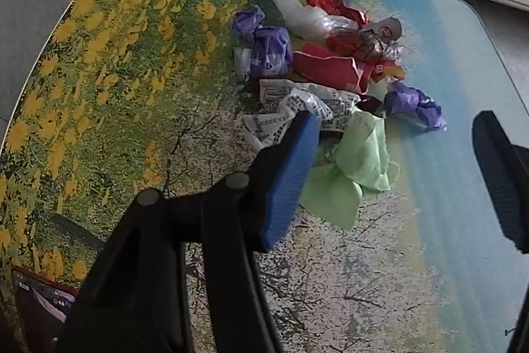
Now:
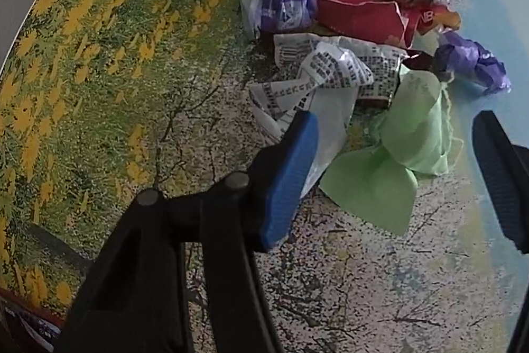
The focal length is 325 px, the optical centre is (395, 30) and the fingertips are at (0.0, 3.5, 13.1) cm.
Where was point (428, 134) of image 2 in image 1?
[366, 157]
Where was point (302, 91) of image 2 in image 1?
[280, 122]
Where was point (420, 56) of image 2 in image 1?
[370, 100]
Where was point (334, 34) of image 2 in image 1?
[305, 80]
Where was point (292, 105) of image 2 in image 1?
[273, 131]
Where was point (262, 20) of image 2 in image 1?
[251, 68]
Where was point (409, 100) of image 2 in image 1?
[354, 132]
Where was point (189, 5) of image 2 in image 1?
[192, 49]
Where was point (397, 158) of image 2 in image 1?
[346, 174]
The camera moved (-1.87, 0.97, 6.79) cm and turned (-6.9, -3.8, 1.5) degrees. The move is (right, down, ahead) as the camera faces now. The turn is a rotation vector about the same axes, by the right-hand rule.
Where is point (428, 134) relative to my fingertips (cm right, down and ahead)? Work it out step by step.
Match in image 1: (366, 157)
Lens distortion: small
Corrected for the turn = (366, 157) rotated by (6.9, 3.8, -1.5) degrees = (391, 114)
Disparity in x = 391 - 428 = -37 px
Pixels from centre = 391 - 395 = -4 px
Depth = (focal length * move right - pixels from centre * move ahead) / disparity = (325 * (-1.87) - (-4) * 6.79) / (-37) = (-607.75 - (-27.16)) / (-37) = -580.59 / (-37) = 15.7 cm
Right of the camera ≈ 1.7 cm
Down from the camera ≈ 5.2 cm
From the fingertips = (right, down, depth) - fingertips = (1.7, 5.2, 15.7) - (0.0, 3.5, 13.1) = (1.7, 1.7, 2.6) cm
Between the fingers? no
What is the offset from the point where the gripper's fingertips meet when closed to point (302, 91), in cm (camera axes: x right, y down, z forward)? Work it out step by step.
Match in image 1: (280, 122)
Lens distortion: too large to triangulate
Estimated depth ≈ 15.1 cm
Right of the camera ≈ -4.5 cm
Down from the camera ≈ 2.9 cm
From the fingertips = (right, down, depth) - fingertips = (-4.5, 2.9, 15.1) - (0.0, 3.5, 13.1) = (-4.5, -0.6, 2.0) cm
Between the fingers? no
